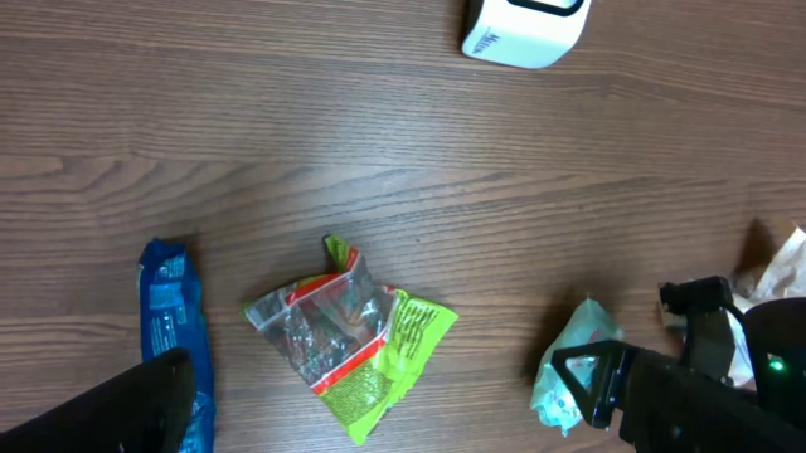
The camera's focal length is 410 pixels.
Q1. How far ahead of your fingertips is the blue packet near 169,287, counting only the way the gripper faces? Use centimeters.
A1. It's 17.3 cm.

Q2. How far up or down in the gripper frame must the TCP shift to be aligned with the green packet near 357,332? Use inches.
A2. Move 5.7 in down.

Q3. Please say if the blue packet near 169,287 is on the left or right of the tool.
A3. Easy: left.

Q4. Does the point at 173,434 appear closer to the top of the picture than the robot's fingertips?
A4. No.

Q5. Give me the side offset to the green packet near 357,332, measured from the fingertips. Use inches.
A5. Should be 1.5 in left.

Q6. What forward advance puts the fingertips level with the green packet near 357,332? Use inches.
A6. Roughly 7.2 in.

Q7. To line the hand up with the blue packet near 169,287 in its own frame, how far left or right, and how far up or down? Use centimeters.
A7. Shift 16.9 cm left and 9.6 cm down.

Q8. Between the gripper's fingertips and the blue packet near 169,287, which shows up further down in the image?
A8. In the image, the gripper's fingertips appear further down.

